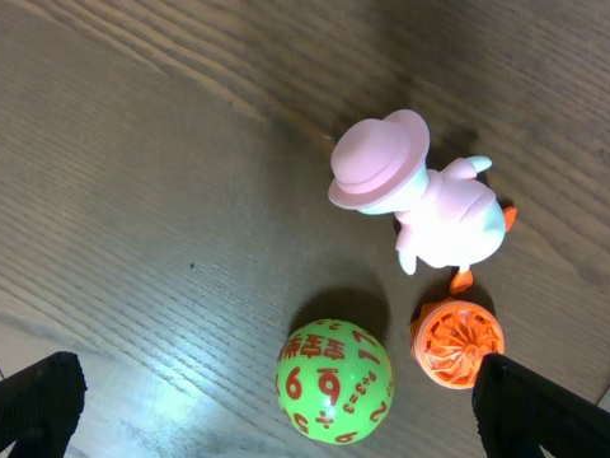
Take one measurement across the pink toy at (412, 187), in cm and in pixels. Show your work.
Real span ≈ 10.3 cm
Endpoints: (344, 134), (493, 251)
Apparent span = √((493 − 344)² + (251 − 134)²) = 189 px
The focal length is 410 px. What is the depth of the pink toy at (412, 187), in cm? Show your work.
Depth = focal length × real span / apparent span = 410 × 10.3 / 189 = 22.3 cm
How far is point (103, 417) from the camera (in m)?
0.272
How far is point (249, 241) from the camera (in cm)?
26.9
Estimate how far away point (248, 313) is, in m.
0.269
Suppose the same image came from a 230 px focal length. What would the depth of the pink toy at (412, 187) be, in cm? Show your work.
Depth = focal length × real span / apparent span = 230 × 10.3 / 189 = 12.5 cm
